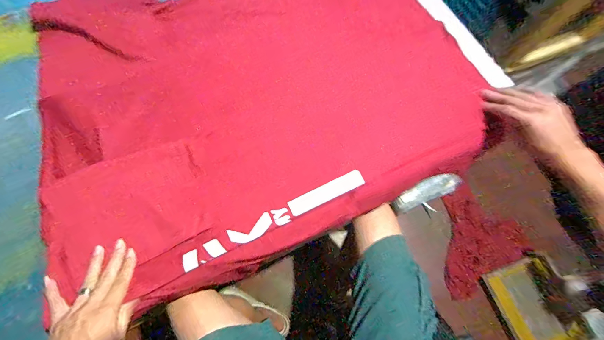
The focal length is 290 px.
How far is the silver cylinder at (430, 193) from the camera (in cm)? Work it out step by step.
Edge pixels: (398, 213), (459, 176)
True size ≈ 28.9 cm
Apparent size = √((459 − 398)² + (213 − 176)²) = 71 px
Distance = focal length × true size ÷ apparent size = 290 × 28.9 ÷ 71 = 118.0 cm
